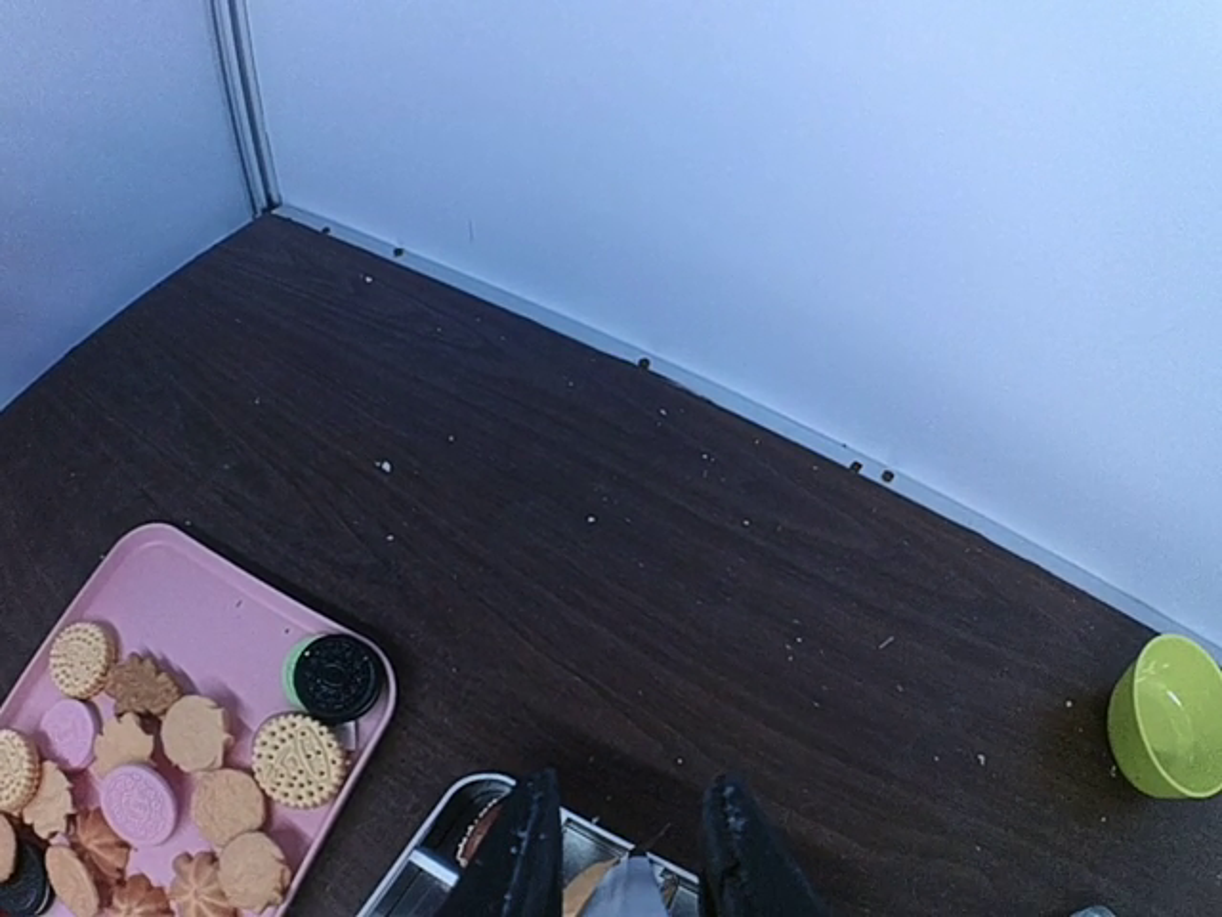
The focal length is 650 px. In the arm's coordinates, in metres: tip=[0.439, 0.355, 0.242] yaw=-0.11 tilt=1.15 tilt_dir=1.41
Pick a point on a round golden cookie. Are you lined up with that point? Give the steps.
Round golden cookie: pixel (298, 755)
Where the gripper would land if lowered vertically: (587, 880)
Error right in the picture ≈ -0.140 m
Error up in the picture ≈ 0.048 m
Picture right, in the arm's axes = (cos(yaw), sin(yaw)) = (cos(-0.11), sin(-0.11)) = (0.994, -0.110)
Picture up, in the arm's axes = (-sin(yaw), cos(yaw)) = (0.110, 0.994)
Move = error right · picture right + error up · picture up = -0.140 · (0.994, -0.110) + 0.048 · (0.110, 0.994) = (-0.134, 0.063) m
Goal = tip + move = (0.439, 0.355) + (-0.134, 0.063) = (0.305, 0.418) m
Length of the move = √((-0.134)² + 0.063²) = 0.148 m
Lined up (within 0.02 m)? 0.148 ≥ 0.02, so no
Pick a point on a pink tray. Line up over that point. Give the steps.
Pink tray: pixel (176, 602)
Where the gripper would land if lowered vertically: (587, 880)
Error right in the picture ≈ -0.248 m
Error up in the picture ≈ 0.127 m
Picture right, in the arm's axes = (cos(yaw), sin(yaw)) = (cos(-0.11), sin(-0.11)) = (0.994, -0.110)
Picture up, in the arm's axes = (-sin(yaw), cos(yaw)) = (0.110, 0.994)
Move = error right · picture right + error up · picture up = -0.248 · (0.994, -0.110) + 0.127 · (0.110, 0.994) = (-0.233, 0.154) m
Goal = tip + move = (0.439, 0.355) + (-0.233, 0.154) = (0.206, 0.509) m
Length of the move = √((-0.233)² + 0.154²) = 0.279 m
Lined up already (within 0.02 m)? 0.279 ≥ 0.02, so no
